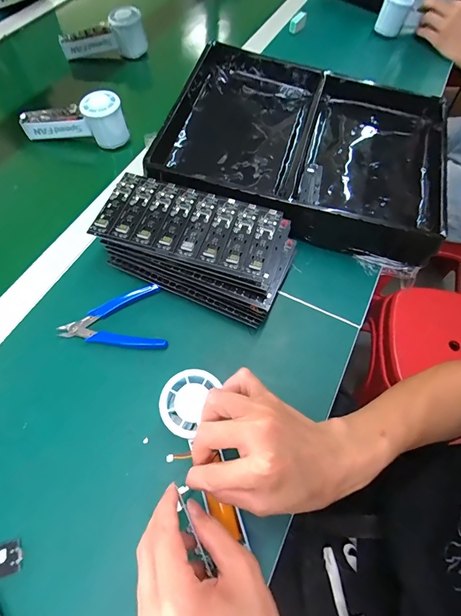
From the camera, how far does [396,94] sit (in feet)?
1.643

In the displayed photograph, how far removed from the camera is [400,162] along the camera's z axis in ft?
1.580

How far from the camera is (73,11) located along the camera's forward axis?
1652mm

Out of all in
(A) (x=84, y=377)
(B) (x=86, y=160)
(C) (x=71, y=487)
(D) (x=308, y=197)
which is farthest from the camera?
(B) (x=86, y=160)

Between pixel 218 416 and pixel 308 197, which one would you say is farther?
pixel 308 197

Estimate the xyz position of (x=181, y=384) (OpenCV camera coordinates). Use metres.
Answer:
(-0.043, 0.067, 0.302)

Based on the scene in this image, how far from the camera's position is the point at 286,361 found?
385 mm

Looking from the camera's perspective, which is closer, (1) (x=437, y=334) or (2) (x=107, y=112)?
(2) (x=107, y=112)

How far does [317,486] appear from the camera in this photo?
0.791 ft

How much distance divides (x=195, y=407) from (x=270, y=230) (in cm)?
20.7

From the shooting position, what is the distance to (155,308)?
0.394 meters

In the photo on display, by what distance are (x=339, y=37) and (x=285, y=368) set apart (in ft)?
2.981

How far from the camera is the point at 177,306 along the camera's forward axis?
0.395 metres

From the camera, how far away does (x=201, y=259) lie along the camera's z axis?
0.365 m

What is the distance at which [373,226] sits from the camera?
1.320 feet

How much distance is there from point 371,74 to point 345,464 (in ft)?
3.078

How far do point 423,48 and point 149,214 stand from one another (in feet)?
2.298

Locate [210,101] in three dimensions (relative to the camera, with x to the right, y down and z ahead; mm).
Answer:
(-31, -317, 528)

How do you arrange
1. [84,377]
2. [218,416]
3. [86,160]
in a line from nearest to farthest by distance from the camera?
1. [218,416]
2. [84,377]
3. [86,160]

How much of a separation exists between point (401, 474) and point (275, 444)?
25.3 cm

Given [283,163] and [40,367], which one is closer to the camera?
[40,367]

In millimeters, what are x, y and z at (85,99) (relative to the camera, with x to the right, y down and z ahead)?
(-211, -302, 499)

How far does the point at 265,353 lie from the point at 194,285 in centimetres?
11.1
